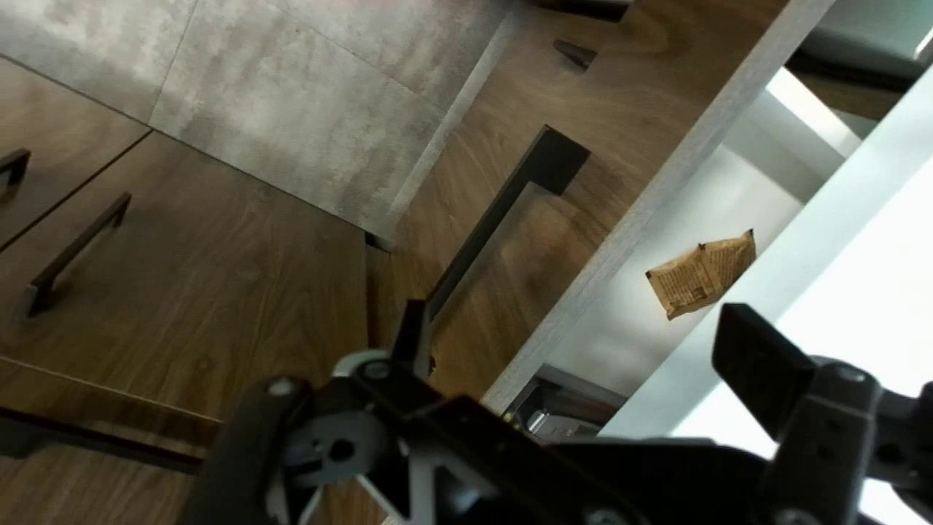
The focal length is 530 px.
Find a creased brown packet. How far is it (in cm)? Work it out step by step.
Position in the image: (703, 275)
Opposite edges: (658, 298), (755, 248)
Apparent span = √((755 - 658)² + (298 - 248)²) = 109 px
Real span ≈ 8.5 cm
Distance from the camera = focal length · real span / apparent span = 530 · 8.5 / 109 = 41.3 cm
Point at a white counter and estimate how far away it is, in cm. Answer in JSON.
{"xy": [874, 292], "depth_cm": 26.8}
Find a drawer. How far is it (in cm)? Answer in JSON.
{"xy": [645, 211], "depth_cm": 27.9}
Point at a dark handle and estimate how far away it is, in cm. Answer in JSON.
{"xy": [504, 204], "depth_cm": 34.3}
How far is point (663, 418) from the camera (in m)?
0.312
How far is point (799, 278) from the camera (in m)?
0.277
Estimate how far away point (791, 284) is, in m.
0.279
